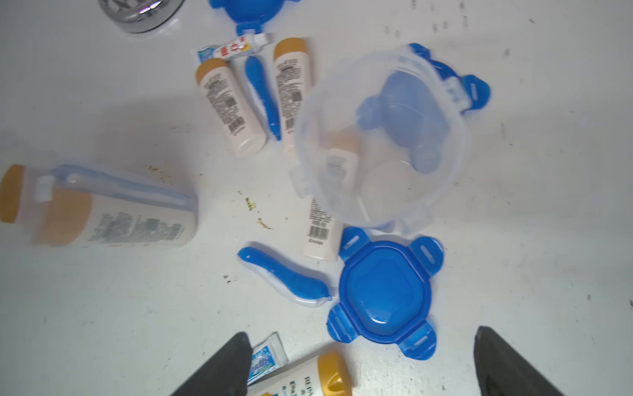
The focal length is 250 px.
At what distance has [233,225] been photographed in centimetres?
29.3

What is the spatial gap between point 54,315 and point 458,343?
464 millimetres

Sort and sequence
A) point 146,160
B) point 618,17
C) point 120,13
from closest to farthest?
point 618,17 → point 146,160 → point 120,13

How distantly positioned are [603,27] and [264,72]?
0.351 metres

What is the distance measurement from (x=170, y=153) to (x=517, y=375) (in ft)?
1.232

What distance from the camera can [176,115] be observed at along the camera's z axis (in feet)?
1.136

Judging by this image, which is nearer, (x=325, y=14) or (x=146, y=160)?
(x=325, y=14)

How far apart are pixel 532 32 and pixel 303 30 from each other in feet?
0.807

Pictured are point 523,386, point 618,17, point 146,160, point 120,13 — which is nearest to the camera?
point 523,386

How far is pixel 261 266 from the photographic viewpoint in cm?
25.8

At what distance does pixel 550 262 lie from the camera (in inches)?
7.48

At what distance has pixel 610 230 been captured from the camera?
0.179m

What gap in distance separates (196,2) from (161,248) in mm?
311

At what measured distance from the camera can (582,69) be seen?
0.676 ft

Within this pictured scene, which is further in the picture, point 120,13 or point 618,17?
point 120,13

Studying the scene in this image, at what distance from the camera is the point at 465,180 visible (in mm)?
223

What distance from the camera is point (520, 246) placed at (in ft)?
0.653

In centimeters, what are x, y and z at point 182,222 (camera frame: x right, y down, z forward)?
(-14.1, 2.6, 29.0)

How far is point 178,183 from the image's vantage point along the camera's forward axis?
32.5 cm

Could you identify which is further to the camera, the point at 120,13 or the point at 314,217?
the point at 120,13

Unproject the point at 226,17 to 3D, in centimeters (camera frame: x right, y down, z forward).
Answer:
(-11.6, -22.1, 35.0)

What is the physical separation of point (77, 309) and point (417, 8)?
51.6 cm

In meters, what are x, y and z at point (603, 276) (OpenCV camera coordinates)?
(0.237, 0.061, 0.176)
